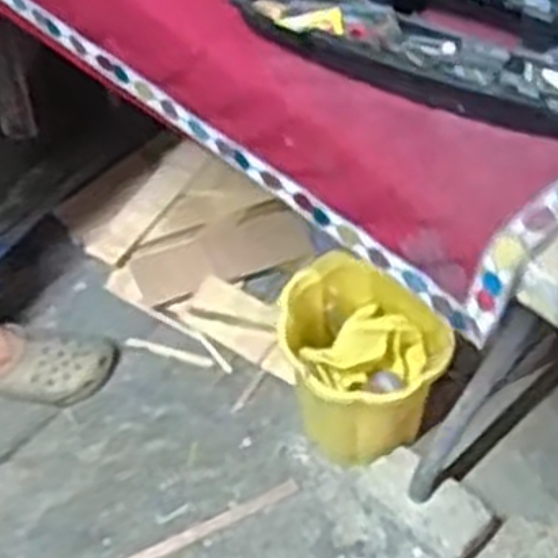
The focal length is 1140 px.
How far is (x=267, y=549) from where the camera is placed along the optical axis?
153.1cm

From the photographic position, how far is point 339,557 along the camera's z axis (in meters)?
1.518

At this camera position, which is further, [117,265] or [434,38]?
[117,265]

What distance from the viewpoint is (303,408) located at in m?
1.617

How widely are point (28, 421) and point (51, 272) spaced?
0.290 metres

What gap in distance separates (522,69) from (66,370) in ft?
3.260

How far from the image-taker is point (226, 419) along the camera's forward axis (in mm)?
1665

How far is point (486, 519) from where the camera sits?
4.989ft

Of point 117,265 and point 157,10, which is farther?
point 117,265

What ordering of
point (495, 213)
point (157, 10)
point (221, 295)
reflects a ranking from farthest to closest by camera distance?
point (221, 295)
point (157, 10)
point (495, 213)

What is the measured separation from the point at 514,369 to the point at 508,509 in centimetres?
21.4

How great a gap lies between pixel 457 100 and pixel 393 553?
31.76 inches

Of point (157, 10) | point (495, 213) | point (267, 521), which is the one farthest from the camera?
point (267, 521)

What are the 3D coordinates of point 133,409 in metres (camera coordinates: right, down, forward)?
(-0.216, 0.195, 1.695)

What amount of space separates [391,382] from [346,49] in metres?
0.678

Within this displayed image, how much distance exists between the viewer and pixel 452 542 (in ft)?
4.871

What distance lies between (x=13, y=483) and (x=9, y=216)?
49.3cm

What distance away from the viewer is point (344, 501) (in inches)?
61.33

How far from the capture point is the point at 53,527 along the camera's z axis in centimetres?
158.9

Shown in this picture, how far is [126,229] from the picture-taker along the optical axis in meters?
1.823

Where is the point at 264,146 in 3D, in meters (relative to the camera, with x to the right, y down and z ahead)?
(-0.012, -0.110, 0.975)

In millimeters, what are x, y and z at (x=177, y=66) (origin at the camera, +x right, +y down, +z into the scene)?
(-87, -183, 1018)
